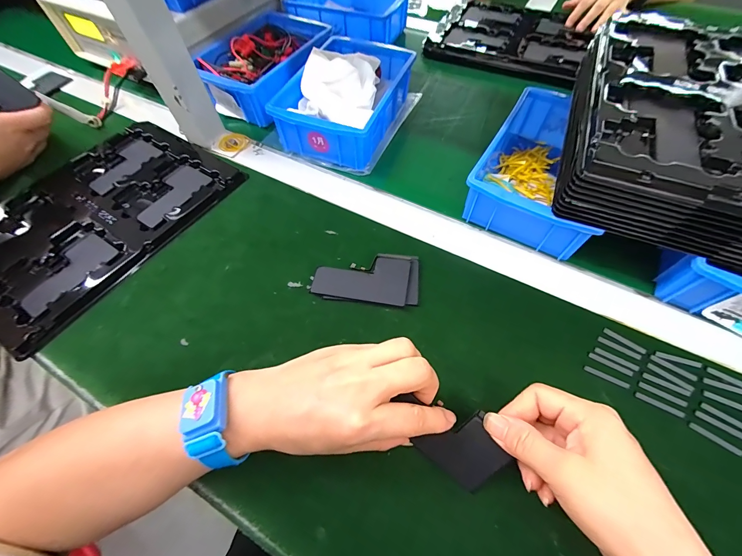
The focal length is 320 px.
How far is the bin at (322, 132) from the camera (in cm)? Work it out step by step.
Edges: (357, 39), (320, 162)
Real size ≈ 17.6 cm
Size in pixels = √((357 − 320)² + (162 − 39)²) = 128 px
Depth = focal length × real size ÷ size in pixels = 320 × 17.6 ÷ 128 = 44.0 cm
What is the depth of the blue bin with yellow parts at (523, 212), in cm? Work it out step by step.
Edges: (534, 87), (534, 249)
Real size ≈ 18.8 cm
Size in pixels = 249 − 87 = 162 px
Depth = focal length × real size ÷ size in pixels = 320 × 18.8 ÷ 162 = 37.1 cm
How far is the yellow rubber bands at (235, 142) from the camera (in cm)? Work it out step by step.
Edges: (216, 144), (249, 144)
Real size ≈ 4.6 cm
Size in pixels = 249 − 216 = 33 px
Depth = focal length × real size ÷ size in pixels = 320 × 4.6 ÷ 33 = 44.6 cm
